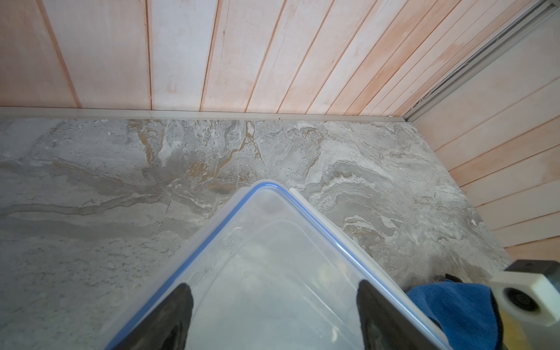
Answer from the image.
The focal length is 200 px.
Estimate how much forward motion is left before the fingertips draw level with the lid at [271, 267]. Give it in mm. The lid at [271, 267] is 87 mm ahead.
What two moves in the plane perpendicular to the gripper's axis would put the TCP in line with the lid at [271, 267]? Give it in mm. You'd move 4 mm to the left and 89 mm down.
